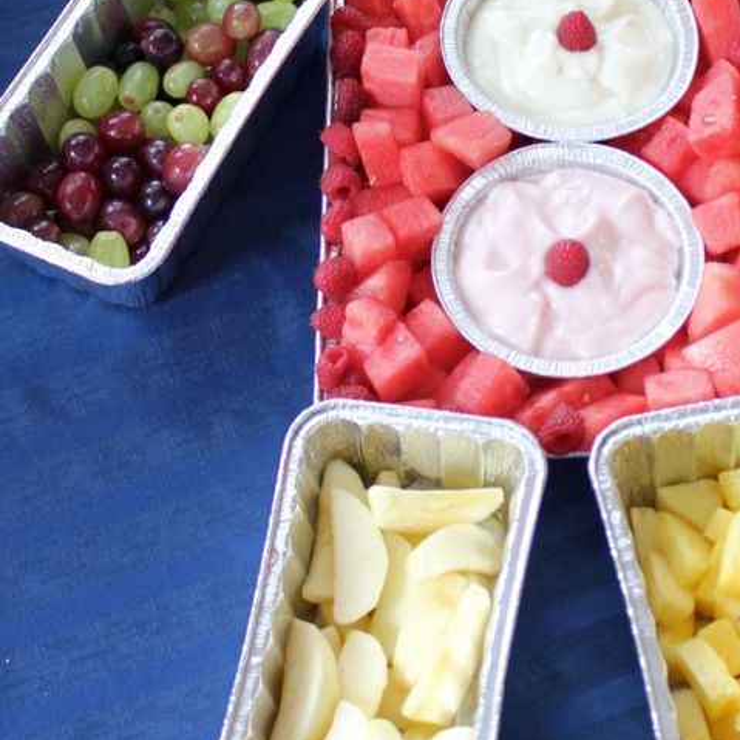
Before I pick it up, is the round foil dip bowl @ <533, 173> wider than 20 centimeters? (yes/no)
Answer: No
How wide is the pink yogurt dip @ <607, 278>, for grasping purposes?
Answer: I'd put it at 10.5 centimeters.
